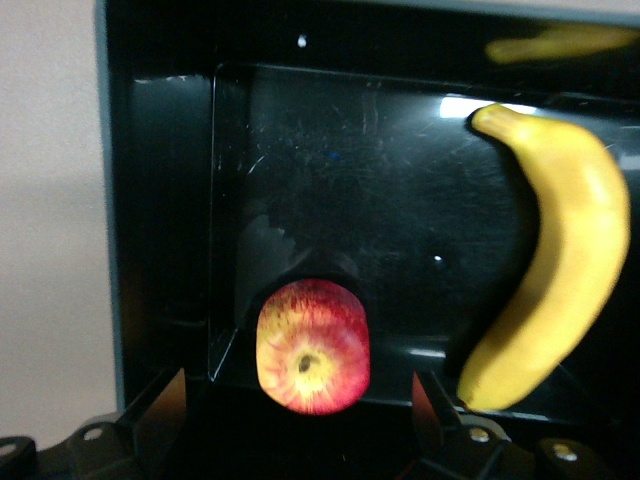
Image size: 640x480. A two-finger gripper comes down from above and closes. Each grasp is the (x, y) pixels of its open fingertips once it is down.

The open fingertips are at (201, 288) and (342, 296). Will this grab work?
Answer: No

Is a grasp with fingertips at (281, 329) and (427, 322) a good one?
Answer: No

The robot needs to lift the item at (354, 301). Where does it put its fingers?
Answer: [[242, 325], [388, 351]]

